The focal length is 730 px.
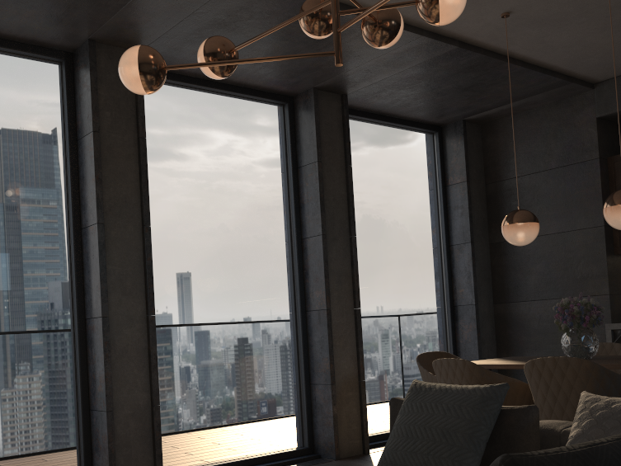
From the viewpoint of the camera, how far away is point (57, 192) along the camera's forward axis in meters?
4.82

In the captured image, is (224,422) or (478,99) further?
(478,99)

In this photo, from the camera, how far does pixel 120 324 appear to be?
467 cm

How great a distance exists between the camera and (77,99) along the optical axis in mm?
4920

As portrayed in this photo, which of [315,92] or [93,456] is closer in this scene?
[93,456]

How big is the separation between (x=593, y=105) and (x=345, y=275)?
2.70 meters

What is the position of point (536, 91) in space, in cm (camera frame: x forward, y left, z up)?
(656, -196, 122)

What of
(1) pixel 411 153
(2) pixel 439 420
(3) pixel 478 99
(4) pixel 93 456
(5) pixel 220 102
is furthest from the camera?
(1) pixel 411 153

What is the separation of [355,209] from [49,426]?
3264 mm

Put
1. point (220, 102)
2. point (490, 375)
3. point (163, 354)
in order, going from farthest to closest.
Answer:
point (220, 102)
point (163, 354)
point (490, 375)

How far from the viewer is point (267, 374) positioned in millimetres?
5701

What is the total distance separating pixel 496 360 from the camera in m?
4.91

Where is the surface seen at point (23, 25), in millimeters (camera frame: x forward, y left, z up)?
(4565, 1764, 1265)

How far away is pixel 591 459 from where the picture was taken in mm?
1488

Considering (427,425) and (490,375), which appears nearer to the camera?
(427,425)

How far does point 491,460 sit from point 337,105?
389 cm

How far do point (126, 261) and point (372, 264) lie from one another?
8.43 ft

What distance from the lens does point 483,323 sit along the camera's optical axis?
713 centimetres

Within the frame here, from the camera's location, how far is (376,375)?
647 cm

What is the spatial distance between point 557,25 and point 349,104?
74.9 inches

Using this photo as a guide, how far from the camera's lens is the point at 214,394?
5.36 meters

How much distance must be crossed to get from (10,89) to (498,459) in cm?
430

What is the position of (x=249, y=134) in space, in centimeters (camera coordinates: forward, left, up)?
(593, 49, 78)
